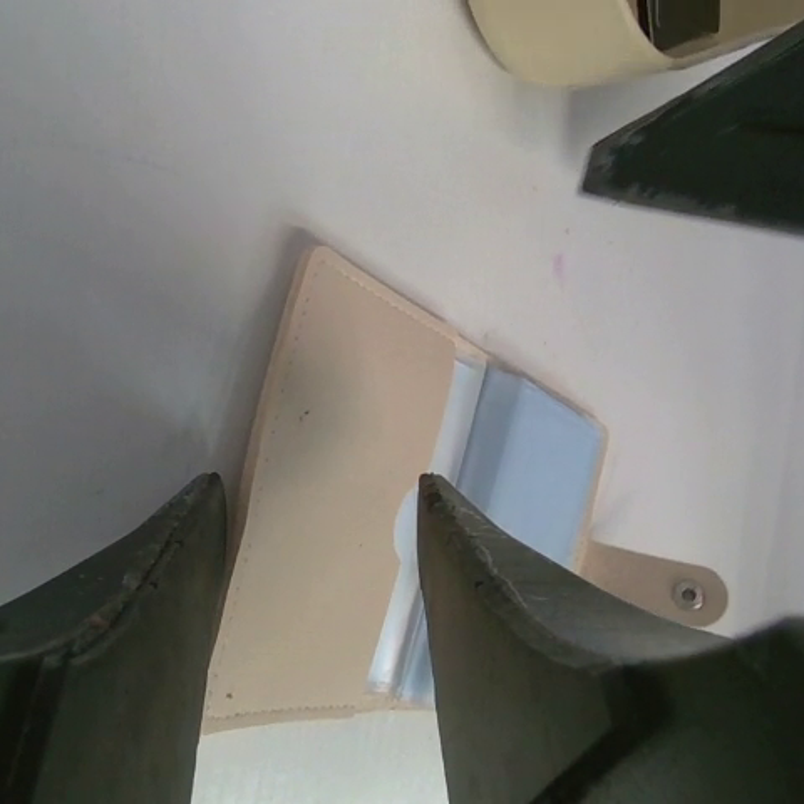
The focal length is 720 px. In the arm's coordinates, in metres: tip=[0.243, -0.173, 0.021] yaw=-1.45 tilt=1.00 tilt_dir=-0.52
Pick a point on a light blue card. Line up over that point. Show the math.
Light blue card: at (525, 461)
Where the gripper would land: (262, 475)
Offset right in the picture ≈ 0.108 m
Offset up in the picture ≈ -0.013 m
Picture right, in the arm's axes = (cos(yaw), sin(yaw)) = (cos(-1.45), sin(-1.45)) = (0.121, -0.993)
Picture up, in the arm's axes = (-sin(yaw), cos(yaw)) = (0.993, 0.121)
Move = offset right * picture right + offset up * picture up = 0.108 * (0.121, -0.993) + (-0.013) * (0.993, 0.121) = (0.000, -0.109) m
Goal = tip + move = (0.243, -0.173) + (0.000, -0.109) = (0.243, -0.282) m
Distance to move = sqrt(0.000^2 + (-0.109)^2) = 0.109 m
Lined up to begin with (within 0.02 m)? 0.109 >= 0.02, so no
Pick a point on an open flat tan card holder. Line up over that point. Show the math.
Open flat tan card holder: at (349, 436)
Where the gripper would land: (262, 475)
Offset right in the picture ≈ 0.027 m
Offset up in the picture ≈ 0.006 m
Picture right, in the arm's axes = (cos(yaw), sin(yaw)) = (cos(-1.45), sin(-1.45)) = (0.121, -0.993)
Picture up, in the arm's axes = (-sin(yaw), cos(yaw)) = (0.993, 0.121)
Move = offset right * picture right + offset up * picture up = 0.027 * (0.121, -0.993) + 0.006 * (0.993, 0.121) = (0.009, -0.026) m
Goal = tip + move = (0.243, -0.173) + (0.009, -0.026) = (0.252, -0.199) m
Distance to move = sqrt(0.009^2 + (-0.026)^2) = 0.028 m
Lined up to begin with (within 0.02 m)? 0.028 >= 0.02, so no
